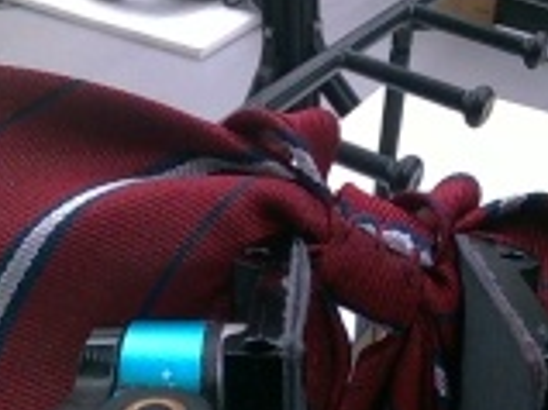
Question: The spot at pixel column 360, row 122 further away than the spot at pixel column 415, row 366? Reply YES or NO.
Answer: YES

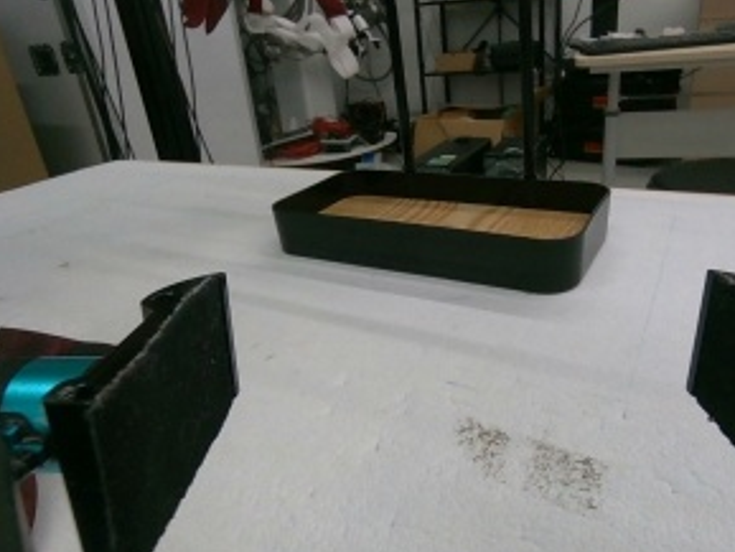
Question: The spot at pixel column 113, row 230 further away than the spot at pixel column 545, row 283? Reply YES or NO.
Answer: YES

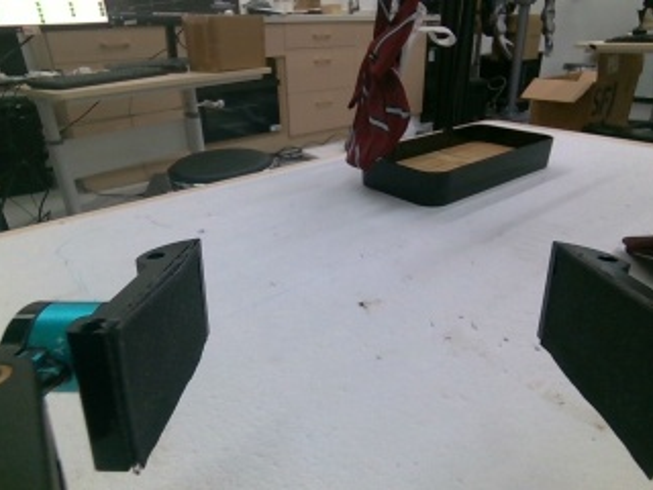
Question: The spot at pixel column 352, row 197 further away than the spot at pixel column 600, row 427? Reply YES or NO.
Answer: YES

